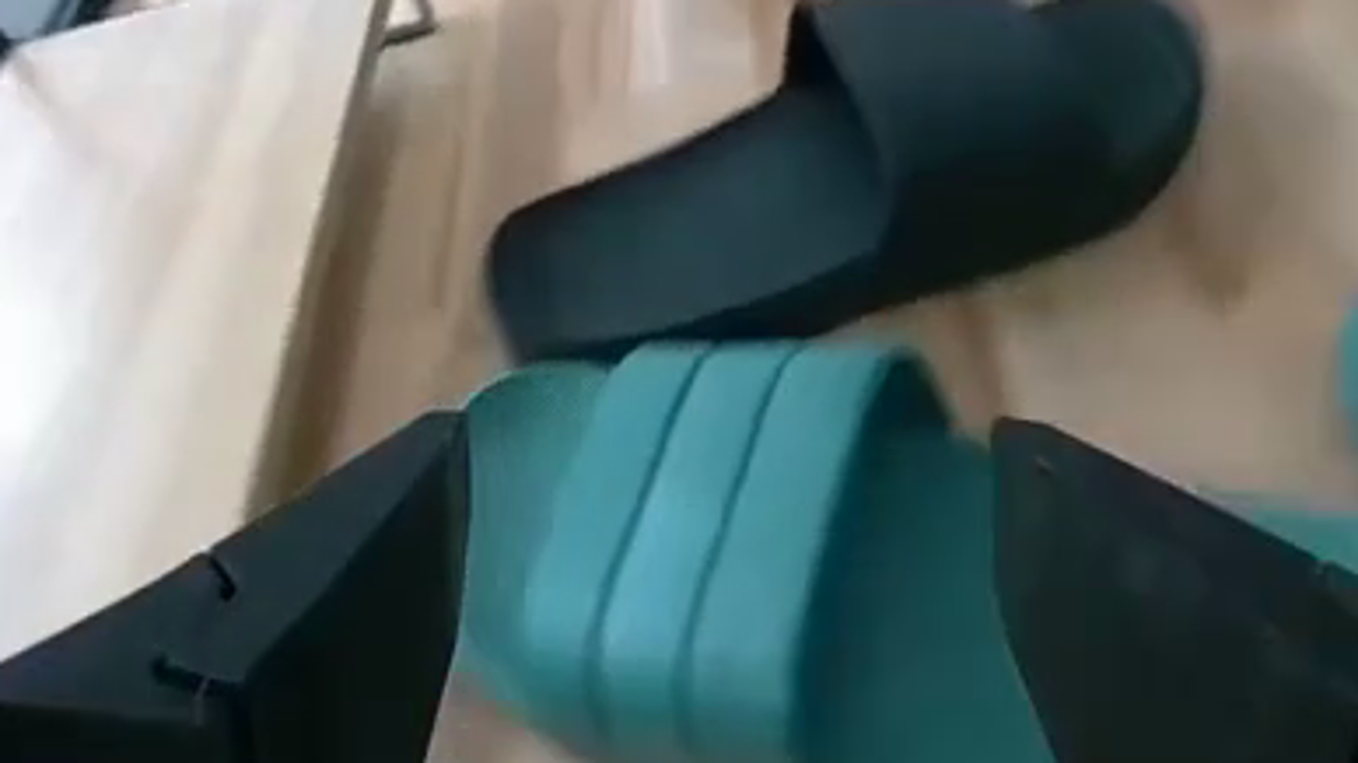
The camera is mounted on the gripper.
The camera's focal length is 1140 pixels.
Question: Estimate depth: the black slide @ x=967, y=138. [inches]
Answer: 12.5 in.

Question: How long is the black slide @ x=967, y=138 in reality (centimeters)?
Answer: 23.4 cm.

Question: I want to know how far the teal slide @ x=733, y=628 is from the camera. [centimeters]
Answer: 23.2 cm.

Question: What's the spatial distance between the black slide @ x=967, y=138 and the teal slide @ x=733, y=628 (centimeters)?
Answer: 15.8 cm.

